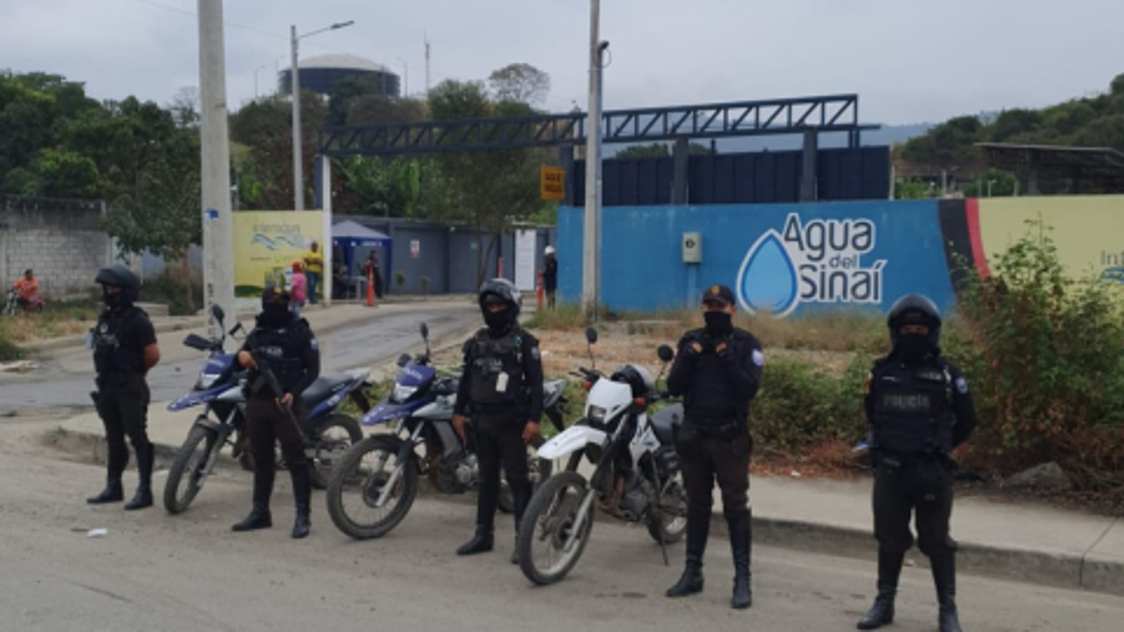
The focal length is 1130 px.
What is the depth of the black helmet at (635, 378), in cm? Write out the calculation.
Opposite edges: (619, 367), (651, 393)
True span ≈ 25.9 cm
Apparent span = √((651 − 619)² + (393 − 367)²) = 41 px
Distance = focal length × true span / apparent span = 1130 × 25.9 / 41 = 713.8 cm
